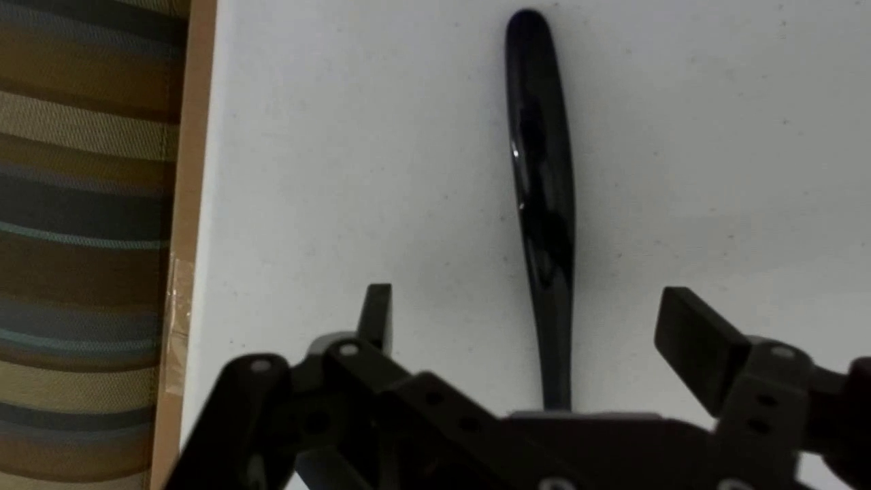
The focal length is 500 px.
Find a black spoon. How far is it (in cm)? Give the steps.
Position in the image: (536, 107)
Opposite edges: (518, 212), (574, 206)
Size in the image = sqrt((574 - 518)^2 + (212 - 206)^2) = 56 px
Physical size: about 1.8 cm
Distance = focal length * physical size / size in the image = 500 * 1.8 / 56 = 16.1 cm
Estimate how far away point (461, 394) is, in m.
0.093
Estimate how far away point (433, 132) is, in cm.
16.4
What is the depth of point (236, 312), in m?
0.185
